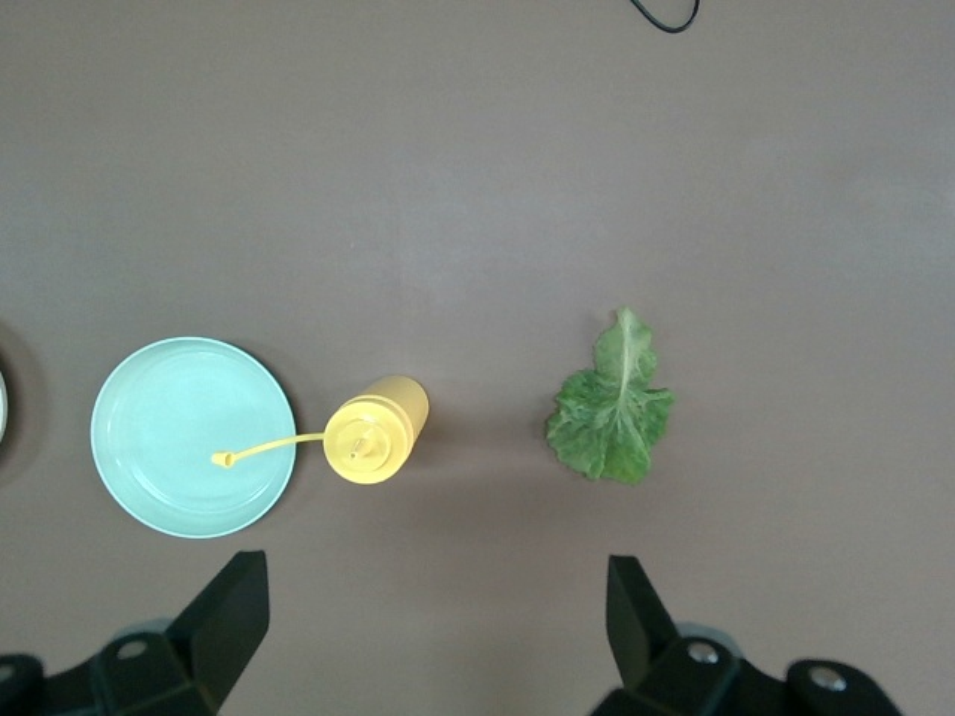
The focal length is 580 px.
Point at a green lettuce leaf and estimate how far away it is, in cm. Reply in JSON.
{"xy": [605, 425], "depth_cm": 56.3}
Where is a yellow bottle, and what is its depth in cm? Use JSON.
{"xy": [373, 431], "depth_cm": 41.0}
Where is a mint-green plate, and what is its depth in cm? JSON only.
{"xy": [187, 399], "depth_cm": 56.9}
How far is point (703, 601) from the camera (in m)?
0.598
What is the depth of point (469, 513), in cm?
58.9
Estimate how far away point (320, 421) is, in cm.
57.9
